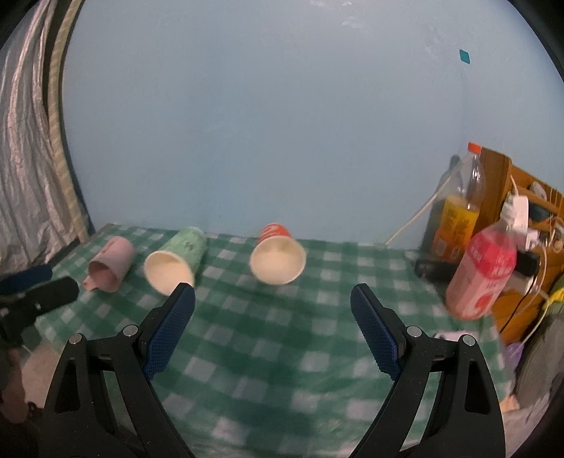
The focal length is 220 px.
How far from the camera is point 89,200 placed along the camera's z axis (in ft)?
1.766

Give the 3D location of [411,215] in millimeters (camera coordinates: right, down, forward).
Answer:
(296, -30, 403)

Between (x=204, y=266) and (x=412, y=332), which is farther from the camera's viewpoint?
(x=204, y=266)

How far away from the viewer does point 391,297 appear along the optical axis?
1.036 feet

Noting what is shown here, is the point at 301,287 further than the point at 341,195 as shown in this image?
No

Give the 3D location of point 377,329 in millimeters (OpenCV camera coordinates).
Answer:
(43, 42, 77)

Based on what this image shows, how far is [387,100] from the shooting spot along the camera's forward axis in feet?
1.005

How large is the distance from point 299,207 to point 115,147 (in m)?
0.507

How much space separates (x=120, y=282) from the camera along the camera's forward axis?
30.9 centimetres

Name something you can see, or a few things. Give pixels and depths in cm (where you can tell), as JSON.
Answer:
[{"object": "orange-drink bottle", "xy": [460, 208], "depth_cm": 29.9}, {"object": "wooden rack", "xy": [495, 170]}, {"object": "pink cup", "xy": [109, 264], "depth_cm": 28.8}, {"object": "pink bottle", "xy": [483, 271]}, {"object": "green cup", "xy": [176, 257], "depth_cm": 29.4}, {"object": "curtain", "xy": [24, 158]}]

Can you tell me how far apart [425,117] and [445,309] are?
0.354 metres

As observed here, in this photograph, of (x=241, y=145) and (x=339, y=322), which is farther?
(x=241, y=145)

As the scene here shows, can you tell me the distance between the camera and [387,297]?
0.317m

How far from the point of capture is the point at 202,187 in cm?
45.4

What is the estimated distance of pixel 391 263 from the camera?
15.54 inches

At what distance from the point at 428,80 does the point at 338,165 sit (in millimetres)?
271

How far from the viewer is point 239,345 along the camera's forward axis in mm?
252

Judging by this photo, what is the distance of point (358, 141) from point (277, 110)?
0.158 m
